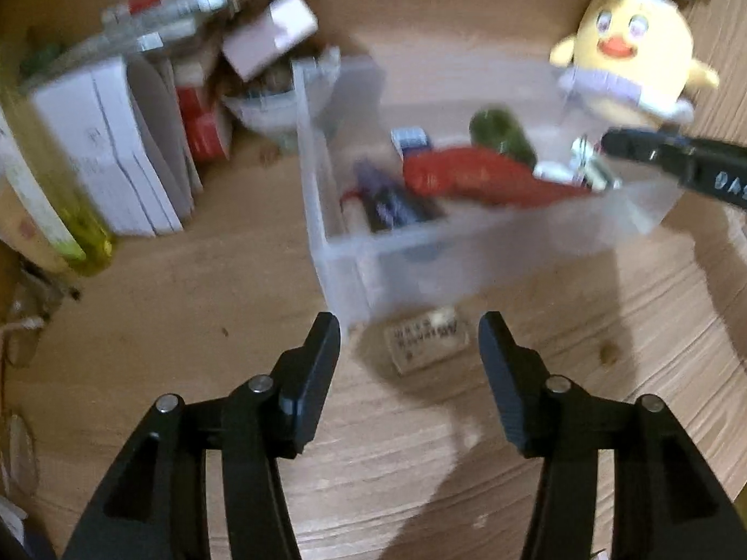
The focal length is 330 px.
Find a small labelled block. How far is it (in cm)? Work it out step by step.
Position in the image: (424, 338)
Opposite edges: (389, 353), (469, 324)
Apparent span = sqrt((469 - 389)^2 + (353 - 324)^2) = 85 px
True span ≈ 4.6 cm
Distance = focal length * true span / apparent span = 330 * 4.6 / 85 = 17.9 cm
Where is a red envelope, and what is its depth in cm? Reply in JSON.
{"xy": [481, 182], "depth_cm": 17.4}
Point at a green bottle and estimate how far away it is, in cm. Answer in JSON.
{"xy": [500, 133], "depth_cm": 22.4}
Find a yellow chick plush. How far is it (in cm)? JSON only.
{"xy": [633, 49], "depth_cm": 24.7}
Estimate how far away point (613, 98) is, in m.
0.28
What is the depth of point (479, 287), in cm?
18.4
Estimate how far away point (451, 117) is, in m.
0.27
